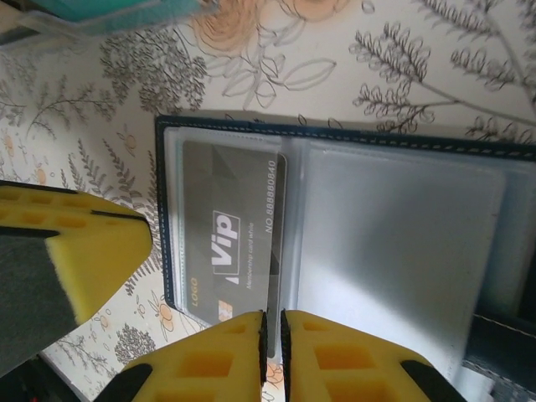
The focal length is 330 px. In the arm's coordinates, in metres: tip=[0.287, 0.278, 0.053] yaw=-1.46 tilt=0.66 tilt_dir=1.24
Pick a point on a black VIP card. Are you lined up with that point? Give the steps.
Black VIP card: pixel (233, 186)
Spot straight below the gripper: (321, 287)
Gap right in the picture ~ -0.039 m
Gap up in the picture ~ 0.033 m
Picture right, in the arm's axes = (cos(yaw), sin(yaw)) = (cos(-1.46), sin(-1.46)) = (0.111, -0.994)
Picture up, in the arm's axes = (-sin(yaw), cos(yaw)) = (0.994, 0.111)
Move = gap right * picture right + gap up * picture up = -0.039 * (0.111, -0.994) + 0.033 * (0.994, 0.111) = (0.028, 0.042) m
Goal = tip + move = (0.287, 0.278) + (0.028, 0.042) = (0.315, 0.320) m
Distance to move = sqrt(0.028**2 + 0.042**2) = 0.050 m
Lined up (within 0.02 m)? 0.050 >= 0.02, so no
